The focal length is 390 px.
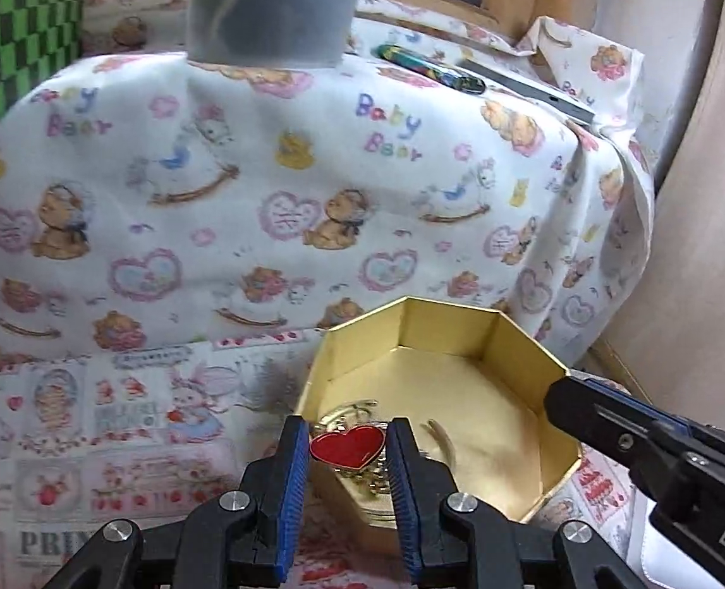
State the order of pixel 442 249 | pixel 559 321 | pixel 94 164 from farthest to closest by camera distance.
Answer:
pixel 559 321, pixel 442 249, pixel 94 164

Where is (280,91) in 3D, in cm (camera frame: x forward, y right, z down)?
(13.1, -3.0, -7.8)

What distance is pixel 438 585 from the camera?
0.212ft

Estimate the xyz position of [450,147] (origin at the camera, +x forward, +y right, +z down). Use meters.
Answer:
(0.170, 0.041, -0.069)

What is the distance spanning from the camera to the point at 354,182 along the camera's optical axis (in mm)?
172

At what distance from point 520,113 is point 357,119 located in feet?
0.309

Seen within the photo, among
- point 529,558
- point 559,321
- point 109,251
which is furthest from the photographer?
point 559,321

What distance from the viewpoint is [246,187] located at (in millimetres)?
158

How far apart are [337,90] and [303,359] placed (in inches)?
5.49

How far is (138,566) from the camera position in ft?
0.179

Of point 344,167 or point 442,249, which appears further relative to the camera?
point 442,249

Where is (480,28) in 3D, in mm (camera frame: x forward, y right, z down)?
(250, 97, -216)

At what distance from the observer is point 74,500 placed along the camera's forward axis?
0.118 meters

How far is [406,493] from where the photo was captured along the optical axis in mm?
82

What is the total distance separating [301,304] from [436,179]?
0.327ft

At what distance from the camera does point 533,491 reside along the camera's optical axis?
0.512 ft

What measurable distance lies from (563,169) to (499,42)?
137 mm

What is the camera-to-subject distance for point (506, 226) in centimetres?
22.1

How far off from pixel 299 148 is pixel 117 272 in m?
0.100

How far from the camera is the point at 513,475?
163 mm

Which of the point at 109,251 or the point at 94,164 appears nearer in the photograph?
the point at 94,164

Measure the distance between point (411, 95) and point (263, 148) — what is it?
0.068 metres

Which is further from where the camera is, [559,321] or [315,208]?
[559,321]
